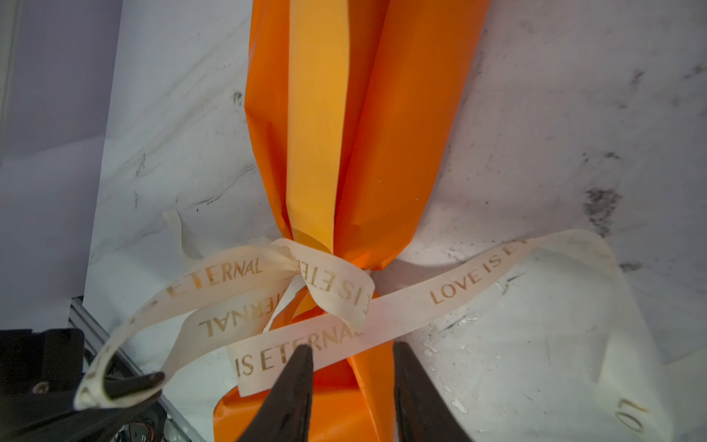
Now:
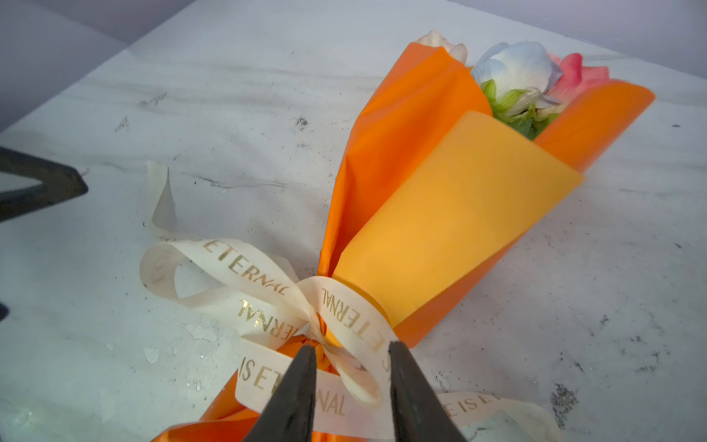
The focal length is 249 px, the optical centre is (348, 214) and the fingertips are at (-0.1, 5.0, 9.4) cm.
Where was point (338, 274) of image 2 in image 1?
[292, 224]
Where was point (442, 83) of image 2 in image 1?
out of view
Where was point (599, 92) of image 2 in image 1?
out of view
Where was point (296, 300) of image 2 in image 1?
[277, 264]
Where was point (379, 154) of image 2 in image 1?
[277, 83]
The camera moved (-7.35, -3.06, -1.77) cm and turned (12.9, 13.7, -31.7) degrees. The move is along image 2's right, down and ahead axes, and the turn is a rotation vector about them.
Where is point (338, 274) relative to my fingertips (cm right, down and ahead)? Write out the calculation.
In image 1: (292, 224)
Lens distortion: small
With the camera's turn undone = (292, 224) rotated by (-12.9, -13.7, 31.7) degrees = (213, 230)
Shift in x = 213 - 338 = -125 px
Pixels from centre = 213 - 348 = -135 px
Depth = (focal length * move right - pixels from centre * move ahead) / shift = (249 * (-7.35) - (-135) * (-1.77)) / (-125) = (-1830.15 - 238.95) / (-125) = -2069.1 / (-125) = 16.6 cm
Right of the camera ≈ -0.7 cm
Down from the camera ≈ 3.7 cm
From the fingertips = (right, down, depth) - fingertips = (-0.7, 3.7, 16.6) - (-0.1, 5.0, 9.4) = (-0.6, -1.3, 7.2) cm
Would closing now pinch that exact spot? no
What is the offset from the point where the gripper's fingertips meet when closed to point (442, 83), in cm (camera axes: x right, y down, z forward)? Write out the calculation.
In image 1: out of view, so can't triangulate
Depth ≈ 20.9 cm
Right of the camera ≈ 7.9 cm
Down from the camera ≈ -10.3 cm
From the fingertips = (right, down, depth) - fingertips = (7.9, -10.3, 20.9) - (-0.1, 5.0, 9.4) = (8.0, -15.3, 11.5) cm
Would closing now pinch that exact spot? no
